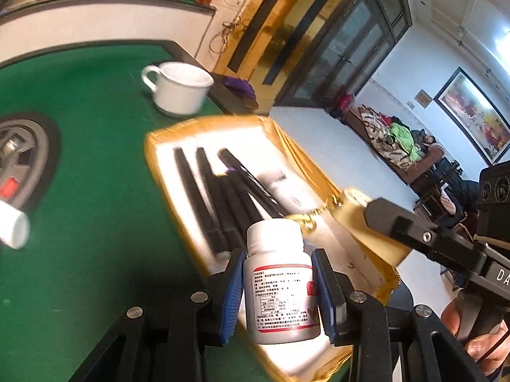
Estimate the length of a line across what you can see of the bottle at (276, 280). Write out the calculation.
Physical size ≈ 3.1 cm
Opposite edges: (244, 285), (312, 276)
Size in pixels = sqrt((312 - 244)^2 + (285 - 276)^2) = 69 px
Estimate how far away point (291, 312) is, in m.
0.09
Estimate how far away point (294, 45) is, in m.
1.29
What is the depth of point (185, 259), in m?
0.18
